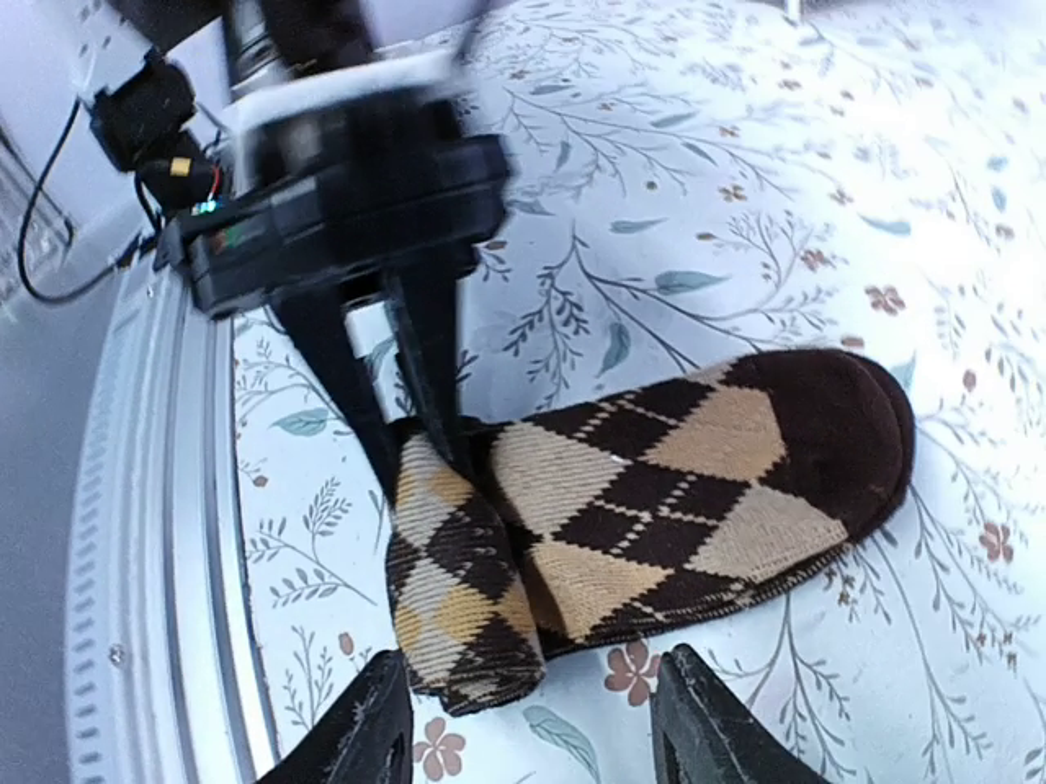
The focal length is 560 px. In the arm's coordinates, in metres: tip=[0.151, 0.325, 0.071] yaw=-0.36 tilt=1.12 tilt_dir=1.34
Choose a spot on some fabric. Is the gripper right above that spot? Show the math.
Fabric: at (662, 507)
Going straight down, the gripper lands at: (590, 700)
Offset right in the picture: about 0.027 m
Offset up in the picture: about 0.052 m
Picture right, in the arm's axes = (cos(yaw), sin(yaw)) = (cos(-0.36), sin(-0.36)) = (0.936, -0.352)
Picture up, in the arm's axes = (-sin(yaw), cos(yaw)) = (0.352, 0.936)
Move = offset right * picture right + offset up * picture up = 0.027 * (0.936, -0.352) + 0.052 * (0.352, 0.936) = (0.044, 0.039) m
New position = tip + move = (0.151, 0.325) + (0.044, 0.039) = (0.195, 0.364) m
Length of the move = sqrt(0.044^2 + 0.039^2) = 0.059 m
Lined up (within 0.02 m)? 0.059 >= 0.02, so no
